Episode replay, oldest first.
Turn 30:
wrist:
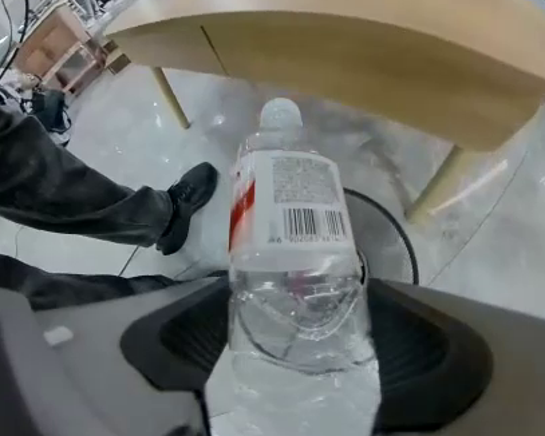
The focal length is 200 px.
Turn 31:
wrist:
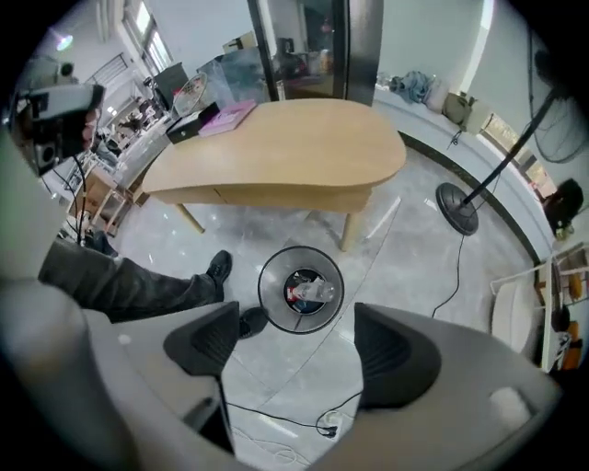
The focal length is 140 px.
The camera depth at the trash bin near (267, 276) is 0.424 meters.
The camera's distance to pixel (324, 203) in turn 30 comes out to 0.089 meters.
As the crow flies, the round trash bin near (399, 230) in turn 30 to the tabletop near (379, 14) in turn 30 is 0.229 meters.
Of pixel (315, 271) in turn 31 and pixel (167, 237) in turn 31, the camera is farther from pixel (167, 237) in turn 31.
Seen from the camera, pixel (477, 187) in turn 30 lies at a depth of 0.416 meters.
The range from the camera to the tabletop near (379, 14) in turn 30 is 0.090 meters.
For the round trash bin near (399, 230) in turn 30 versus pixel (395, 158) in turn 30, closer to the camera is the round trash bin near (399, 230) in turn 30.
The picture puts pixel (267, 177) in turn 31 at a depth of 0.264 meters.
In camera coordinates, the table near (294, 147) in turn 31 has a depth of 0.291 meters.
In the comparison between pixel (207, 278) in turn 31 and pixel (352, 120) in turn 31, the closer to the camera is pixel (352, 120) in turn 31.
